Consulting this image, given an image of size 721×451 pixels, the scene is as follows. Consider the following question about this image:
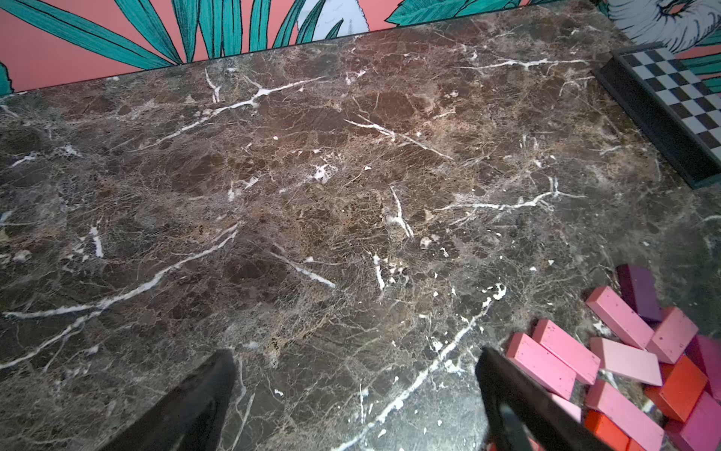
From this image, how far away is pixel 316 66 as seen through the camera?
42.1 centimetres

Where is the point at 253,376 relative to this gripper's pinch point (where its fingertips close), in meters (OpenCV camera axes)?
(-0.099, 0.094, 0.153)

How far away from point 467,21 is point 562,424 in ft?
2.069

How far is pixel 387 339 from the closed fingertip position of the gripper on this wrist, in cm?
19.3

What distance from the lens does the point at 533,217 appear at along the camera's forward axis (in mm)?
345

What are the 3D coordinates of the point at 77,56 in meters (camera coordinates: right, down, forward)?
(-0.404, -0.220, 0.368)

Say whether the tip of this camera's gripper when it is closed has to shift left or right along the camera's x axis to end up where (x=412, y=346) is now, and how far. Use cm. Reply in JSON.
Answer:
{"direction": "right", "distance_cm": 6.3}

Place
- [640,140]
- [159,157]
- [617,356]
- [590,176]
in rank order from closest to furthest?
[617,356]
[159,157]
[590,176]
[640,140]

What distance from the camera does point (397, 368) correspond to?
0.857ft

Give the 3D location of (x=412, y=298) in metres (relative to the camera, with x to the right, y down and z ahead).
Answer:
(0.067, 0.086, 0.290)

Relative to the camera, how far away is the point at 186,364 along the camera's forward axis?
0.247m

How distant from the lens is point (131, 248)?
28.5 centimetres

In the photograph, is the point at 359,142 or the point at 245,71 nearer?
the point at 359,142

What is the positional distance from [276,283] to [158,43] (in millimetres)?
405

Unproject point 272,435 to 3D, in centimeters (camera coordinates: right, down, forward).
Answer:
(-7.5, 18.6, 23.1)

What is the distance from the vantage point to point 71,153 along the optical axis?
324mm

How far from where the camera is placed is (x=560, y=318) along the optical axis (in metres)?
0.295

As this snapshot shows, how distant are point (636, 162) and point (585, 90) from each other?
0.484 ft

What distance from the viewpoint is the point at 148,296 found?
268 mm

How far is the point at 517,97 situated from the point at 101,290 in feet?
2.058

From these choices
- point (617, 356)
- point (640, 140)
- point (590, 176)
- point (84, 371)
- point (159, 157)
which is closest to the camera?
point (84, 371)

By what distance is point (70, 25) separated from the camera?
0.339 m

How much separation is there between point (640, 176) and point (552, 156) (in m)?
0.138

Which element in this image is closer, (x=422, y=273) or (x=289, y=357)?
(x=289, y=357)

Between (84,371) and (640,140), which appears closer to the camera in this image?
(84,371)

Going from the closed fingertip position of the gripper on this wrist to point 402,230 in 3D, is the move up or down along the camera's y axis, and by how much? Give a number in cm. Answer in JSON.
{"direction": "up", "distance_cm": 3.7}

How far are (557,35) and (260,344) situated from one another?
29.04 inches
